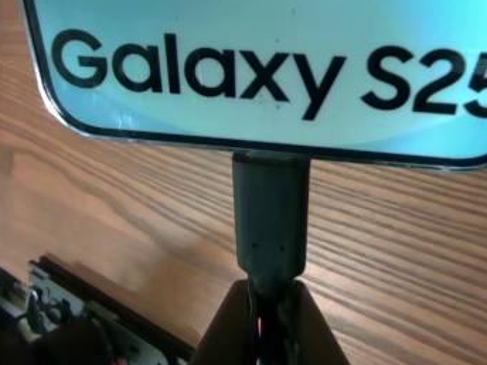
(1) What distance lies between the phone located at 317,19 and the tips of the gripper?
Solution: 61 mm.
